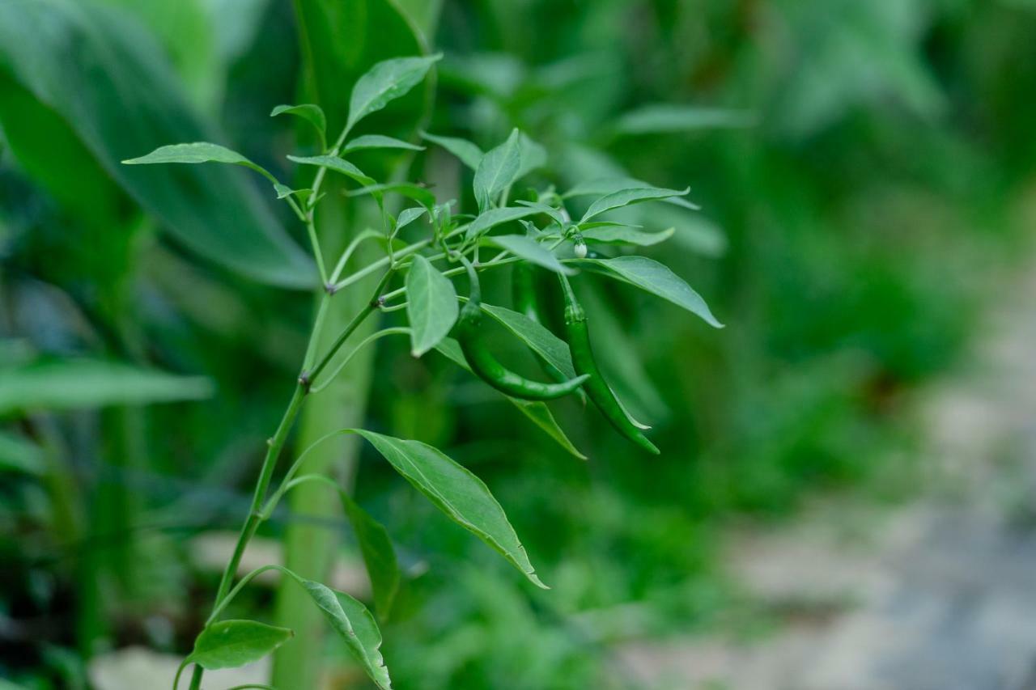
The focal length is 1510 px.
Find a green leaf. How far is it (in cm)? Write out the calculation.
Position in the image: (454, 495)
Edge pixels: (358, 429), (545, 586)
Size in the image = √((545 - 358)² + (586 - 429)²) = 244 px
Actual size ≈ 8.8 cm
Depth = focal length × actual size / size in the image = 1510 × 8.8 / 244 = 54.5 cm
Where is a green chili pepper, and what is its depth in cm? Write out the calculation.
Position in the image: (595, 373)
Edge pixels: (558, 276), (648, 452)
Size in the image = √((648 - 558)² + (452 - 276)²) = 198 px
Actual size ≈ 6.9 cm
Depth = focal length × actual size / size in the image = 1510 × 6.9 / 198 = 52.6 cm
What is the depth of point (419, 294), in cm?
47.9
